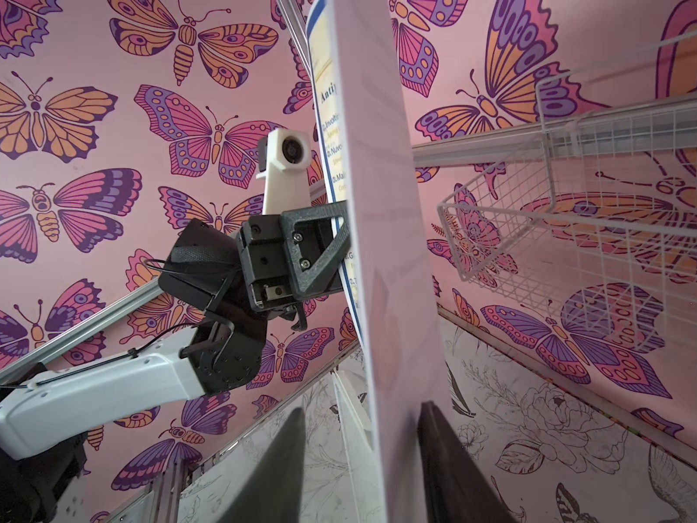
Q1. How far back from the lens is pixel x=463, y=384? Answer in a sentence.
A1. From the lens, pixel x=463, y=384 is about 571 mm away.

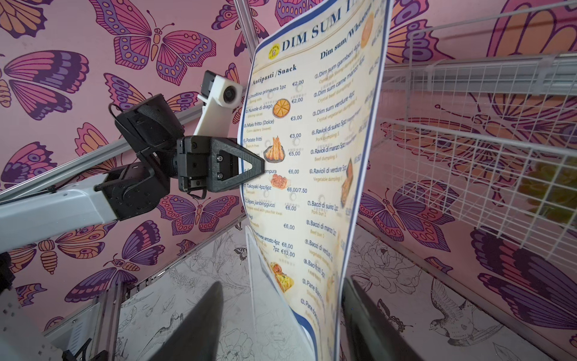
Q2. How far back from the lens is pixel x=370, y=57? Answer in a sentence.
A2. From the lens, pixel x=370, y=57 is about 127 mm away.

